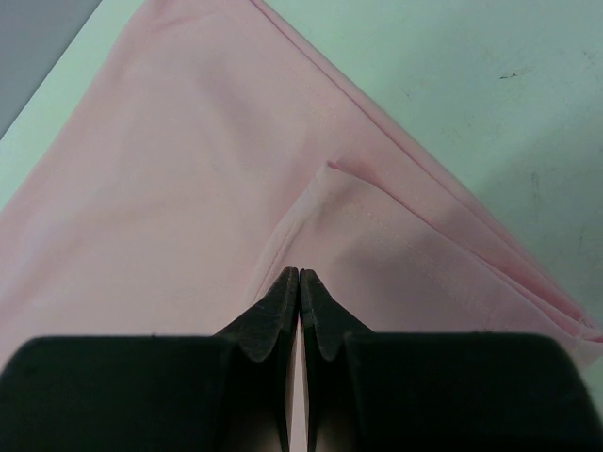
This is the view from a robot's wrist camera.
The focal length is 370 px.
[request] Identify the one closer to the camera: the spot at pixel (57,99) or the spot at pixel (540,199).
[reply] In the depth comparison of the spot at pixel (57,99) and the spot at pixel (540,199), the closer one is the spot at pixel (540,199).
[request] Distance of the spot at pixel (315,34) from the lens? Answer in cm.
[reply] Measured from the camera, the spot at pixel (315,34) is 19.8 centimetres away.
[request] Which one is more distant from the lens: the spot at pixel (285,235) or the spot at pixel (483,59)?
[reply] Comparing how far the spot at pixel (285,235) and the spot at pixel (483,59) are from the camera, the farther is the spot at pixel (285,235).
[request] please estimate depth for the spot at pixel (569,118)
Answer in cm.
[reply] Measured from the camera, the spot at pixel (569,118) is 15.0 centimetres away.
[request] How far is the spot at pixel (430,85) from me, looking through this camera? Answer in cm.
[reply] From the look of it, the spot at pixel (430,85) is 17.3 centimetres from the camera.
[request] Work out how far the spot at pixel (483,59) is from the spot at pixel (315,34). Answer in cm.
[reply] The real-world distance between the spot at pixel (483,59) and the spot at pixel (315,34) is approximately 8.6 centimetres.
